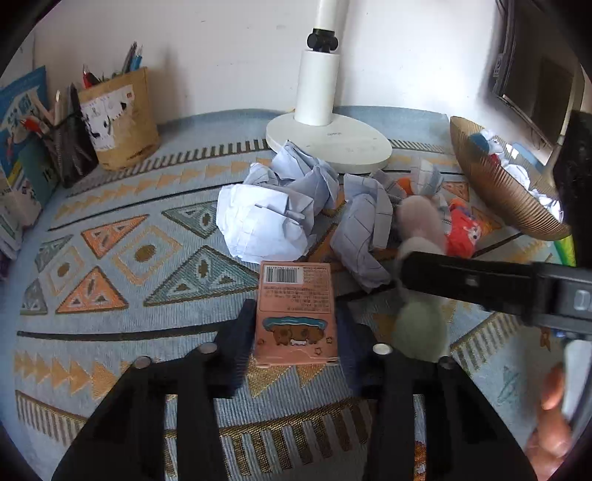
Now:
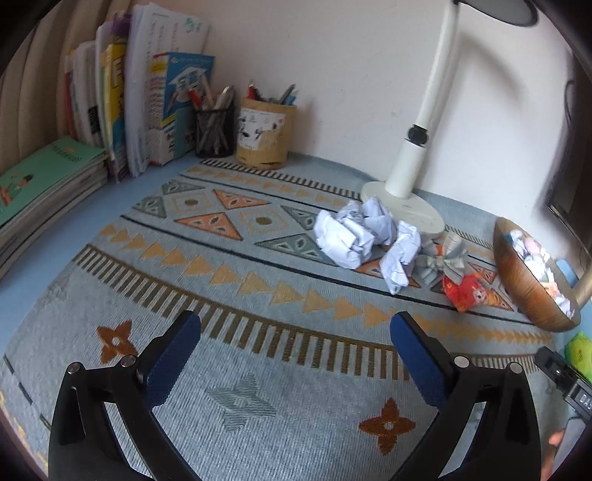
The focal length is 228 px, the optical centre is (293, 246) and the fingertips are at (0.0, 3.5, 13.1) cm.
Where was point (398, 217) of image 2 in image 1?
[332, 160]
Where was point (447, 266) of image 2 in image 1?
[429, 213]
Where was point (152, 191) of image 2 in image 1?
[29, 275]
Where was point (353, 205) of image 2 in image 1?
[261, 171]
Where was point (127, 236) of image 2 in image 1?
[31, 362]
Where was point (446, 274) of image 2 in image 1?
[429, 223]
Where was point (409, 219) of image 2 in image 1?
[346, 153]
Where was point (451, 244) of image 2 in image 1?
[421, 177]
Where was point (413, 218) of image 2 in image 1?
[348, 149]
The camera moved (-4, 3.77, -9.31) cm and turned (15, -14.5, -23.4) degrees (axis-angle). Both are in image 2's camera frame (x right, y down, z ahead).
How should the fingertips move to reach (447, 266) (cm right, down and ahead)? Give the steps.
Same point in image 1: (429, 213)
Lens distortion: large, but it has little effect on this depth
Corrected for the turn = (429, 213) rotated by (-15, 14.5, 23.4) degrees = (518, 357)
Parallax in y = 357 - 266 = 91 px
Pixels from centre = 357 - 246 = 111 px
Depth = (focal length × move down - pixels from centre × move ahead) / parallax = (228 × 3.77 - 111 × (-9.31)) / 91 = (859.56 - (-1033.41)) / 91 = 1892.97 / 91 = 20.8 cm
Right of the camera ≈ 16.8 cm
Down from the camera ≈ 2.2 cm
Offset = (right, down, depth) - fingertips = (16.8, 2.2, 20.8) - (0.0, 3.5, 13.1) = (16.8, -1.3, 7.7) cm
Between the fingers? no
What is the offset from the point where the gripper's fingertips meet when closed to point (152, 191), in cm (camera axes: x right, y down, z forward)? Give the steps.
Same point in image 1: (29, 275)
Lens distortion: too large to triangulate
Estimated depth ≈ 27.1 cm
Right of the camera ≈ -19.9 cm
Down from the camera ≈ -7.8 cm
Offset = (right, down, depth) - fingertips = (-19.9, -7.8, 27.1) - (0.0, 3.5, 13.1) = (-19.9, -11.3, 14.0) cm
Between the fingers? no
